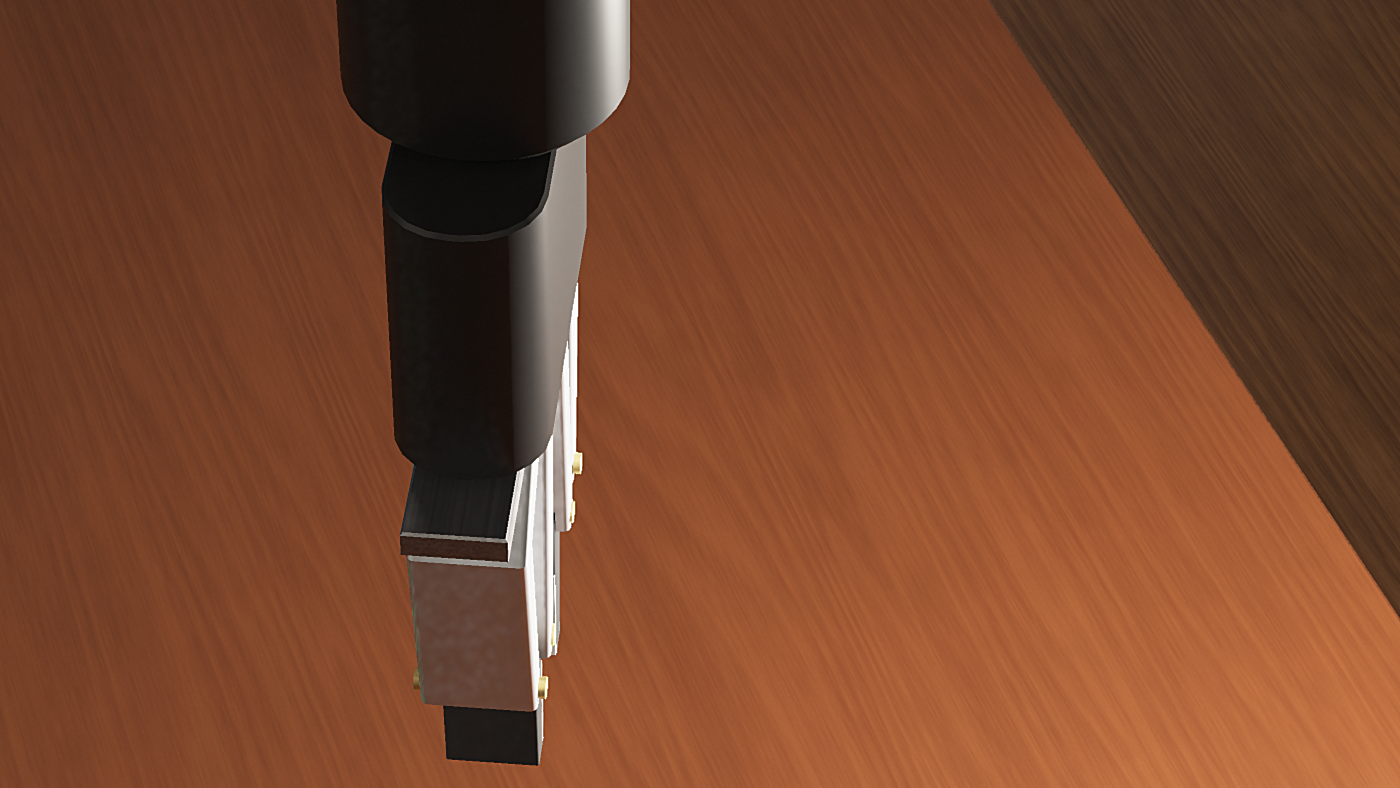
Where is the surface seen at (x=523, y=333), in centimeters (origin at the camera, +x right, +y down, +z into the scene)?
(-3.2, -1.1, 74.9)

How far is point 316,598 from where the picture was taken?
55.63 inches

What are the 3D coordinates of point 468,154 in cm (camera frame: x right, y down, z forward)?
(-4.2, -4.3, 73.9)

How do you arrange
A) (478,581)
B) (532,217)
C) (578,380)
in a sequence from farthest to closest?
(578,380) → (478,581) → (532,217)

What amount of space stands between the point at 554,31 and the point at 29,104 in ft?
3.037

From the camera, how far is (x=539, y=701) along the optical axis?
849mm

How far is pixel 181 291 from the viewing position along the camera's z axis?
1.534 m

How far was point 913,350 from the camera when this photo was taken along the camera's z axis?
4.966 ft

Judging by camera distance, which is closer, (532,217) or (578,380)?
(532,217)

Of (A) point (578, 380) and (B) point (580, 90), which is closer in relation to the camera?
(B) point (580, 90)

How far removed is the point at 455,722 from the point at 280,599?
22.47 inches

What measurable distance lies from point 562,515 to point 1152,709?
0.558m

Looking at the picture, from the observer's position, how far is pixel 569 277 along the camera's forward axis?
31.21 inches

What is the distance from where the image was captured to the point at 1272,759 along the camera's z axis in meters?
1.362

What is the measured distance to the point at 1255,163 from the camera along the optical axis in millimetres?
2777

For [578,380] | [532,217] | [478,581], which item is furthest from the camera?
[578,380]

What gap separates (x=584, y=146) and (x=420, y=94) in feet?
0.260

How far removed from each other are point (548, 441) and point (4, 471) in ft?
2.355

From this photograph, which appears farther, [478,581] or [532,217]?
[478,581]

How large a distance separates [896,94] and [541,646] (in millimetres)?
824

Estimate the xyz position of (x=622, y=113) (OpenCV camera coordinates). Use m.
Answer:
(-0.031, -0.111, 1.618)

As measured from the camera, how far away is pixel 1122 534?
1442 millimetres

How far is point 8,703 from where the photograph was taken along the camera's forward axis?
137.4 cm
